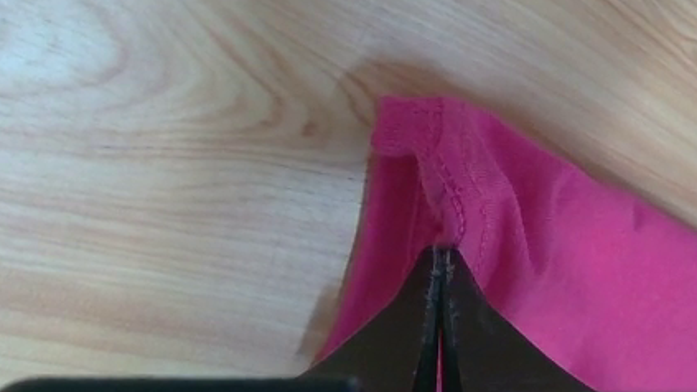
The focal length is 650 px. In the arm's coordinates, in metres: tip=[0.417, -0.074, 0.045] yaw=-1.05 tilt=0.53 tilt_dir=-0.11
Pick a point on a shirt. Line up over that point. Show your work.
Shirt: at (566, 259)
Spot straight below the gripper: (407, 216)
Gap right in the image ≈ 0.051 m
Gap up in the image ≈ -0.025 m
Image right, in the arm's axes = (cos(yaw), sin(yaw)) = (cos(-1.05), sin(-1.05)) = (0.498, -0.867)
Image up, in the arm's axes = (-sin(yaw), cos(yaw)) = (0.867, 0.498)
Move = gap right · image right + gap up · image up = 0.051 · (0.498, -0.867) + (-0.025) · (0.867, 0.498) = (0.004, -0.057) m
Target = tip + move = (0.417, -0.074) + (0.004, -0.057) = (0.421, -0.131) m
Length of the move = √(0.004² + (-0.057)²) = 0.057 m
Lined up before moving (within 0.02 m)? 0.057 ≥ 0.02, so no
